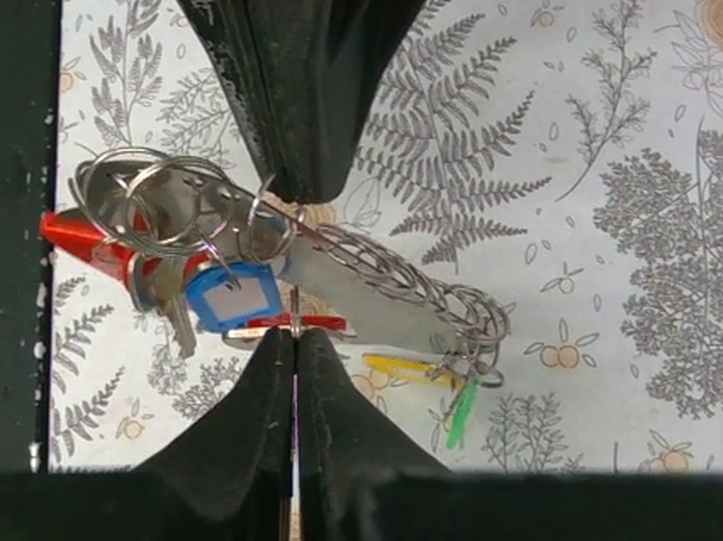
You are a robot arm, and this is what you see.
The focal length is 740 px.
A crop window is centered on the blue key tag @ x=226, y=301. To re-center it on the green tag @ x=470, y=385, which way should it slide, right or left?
Right
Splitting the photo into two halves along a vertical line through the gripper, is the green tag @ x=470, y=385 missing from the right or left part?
Left
